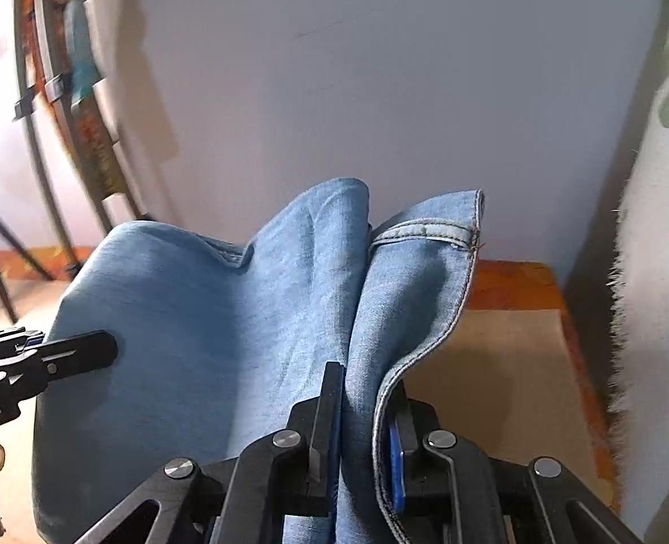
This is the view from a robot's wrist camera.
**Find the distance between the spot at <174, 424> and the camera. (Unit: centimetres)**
About 13.7 cm

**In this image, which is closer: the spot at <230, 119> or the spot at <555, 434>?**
The spot at <555, 434>

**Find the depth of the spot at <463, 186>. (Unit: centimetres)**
About 31.1 cm

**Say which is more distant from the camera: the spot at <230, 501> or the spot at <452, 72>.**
The spot at <452, 72>

